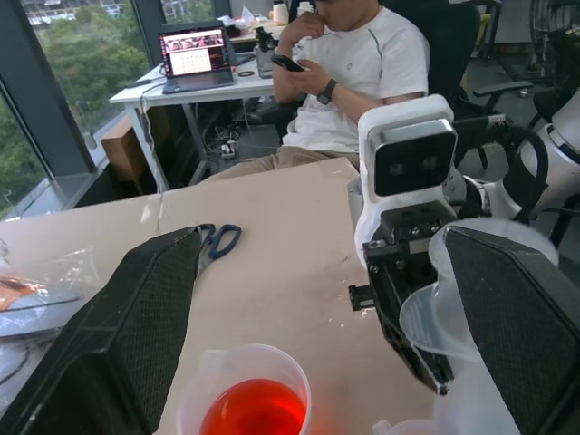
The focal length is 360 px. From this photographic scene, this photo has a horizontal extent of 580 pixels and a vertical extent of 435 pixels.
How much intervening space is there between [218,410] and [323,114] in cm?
90.8

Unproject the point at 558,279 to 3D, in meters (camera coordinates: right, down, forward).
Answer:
(0.051, 0.012, 0.067)

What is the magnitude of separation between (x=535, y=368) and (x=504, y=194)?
0.349m

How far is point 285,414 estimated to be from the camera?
0.939 feet

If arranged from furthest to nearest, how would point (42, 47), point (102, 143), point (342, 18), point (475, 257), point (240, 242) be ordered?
1. point (102, 143)
2. point (42, 47)
3. point (342, 18)
4. point (240, 242)
5. point (475, 257)

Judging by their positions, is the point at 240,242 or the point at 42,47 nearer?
the point at 240,242

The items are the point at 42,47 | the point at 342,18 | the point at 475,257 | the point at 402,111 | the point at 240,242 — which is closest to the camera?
the point at 475,257

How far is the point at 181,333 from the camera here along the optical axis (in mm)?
84

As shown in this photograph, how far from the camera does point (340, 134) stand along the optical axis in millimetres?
1036

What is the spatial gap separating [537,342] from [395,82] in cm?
99.4

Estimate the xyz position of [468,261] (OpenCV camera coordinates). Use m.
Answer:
(0.046, 0.011, 0.091)

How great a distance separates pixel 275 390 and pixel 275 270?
20.3cm

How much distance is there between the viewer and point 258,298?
440 mm

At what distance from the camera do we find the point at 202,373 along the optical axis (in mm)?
266

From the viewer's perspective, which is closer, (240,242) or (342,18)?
(240,242)

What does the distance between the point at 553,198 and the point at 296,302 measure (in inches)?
11.25

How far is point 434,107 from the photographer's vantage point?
19.3cm

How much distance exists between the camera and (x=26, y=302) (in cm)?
37.6

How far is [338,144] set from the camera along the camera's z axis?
3.387 feet

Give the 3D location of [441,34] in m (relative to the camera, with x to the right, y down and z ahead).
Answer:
(0.409, -0.492, 0.955)

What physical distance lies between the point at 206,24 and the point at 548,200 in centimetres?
148.0

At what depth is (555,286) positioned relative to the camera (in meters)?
0.065

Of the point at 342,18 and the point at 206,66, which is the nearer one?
the point at 342,18
